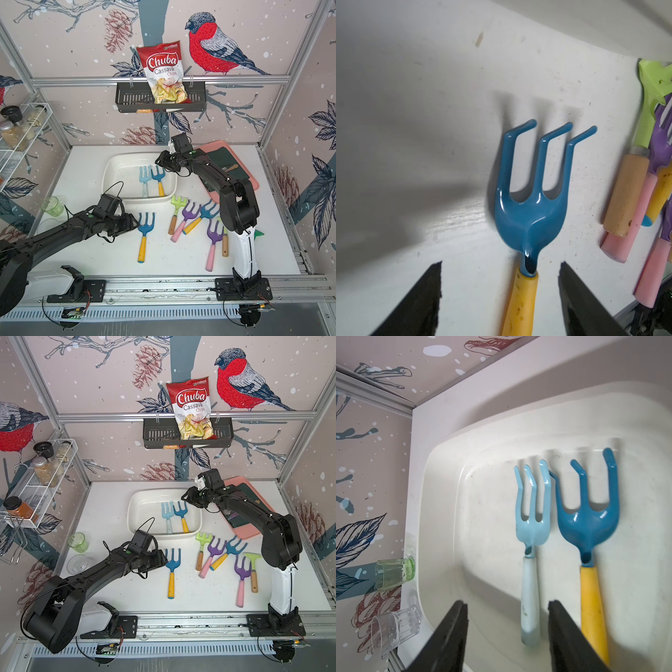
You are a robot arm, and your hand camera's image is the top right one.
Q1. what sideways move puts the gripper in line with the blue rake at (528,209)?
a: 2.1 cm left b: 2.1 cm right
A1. b

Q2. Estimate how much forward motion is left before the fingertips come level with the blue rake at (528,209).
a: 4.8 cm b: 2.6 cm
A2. a

